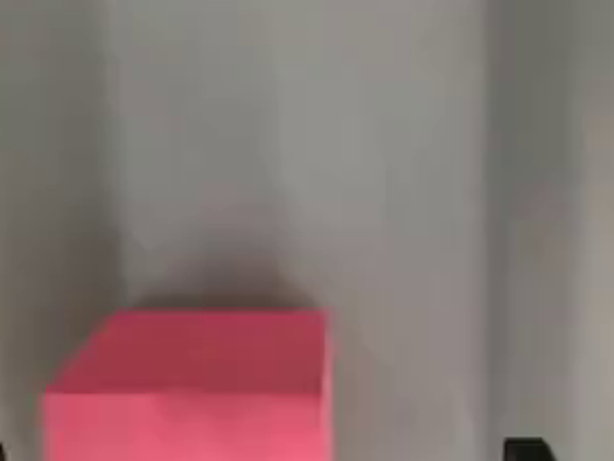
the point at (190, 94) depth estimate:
22.4 cm
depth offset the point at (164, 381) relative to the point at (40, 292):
-5.8 cm
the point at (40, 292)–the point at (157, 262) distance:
3.5 cm
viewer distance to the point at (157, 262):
23.5 cm
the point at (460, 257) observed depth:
23.1 cm
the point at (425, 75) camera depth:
22.1 cm
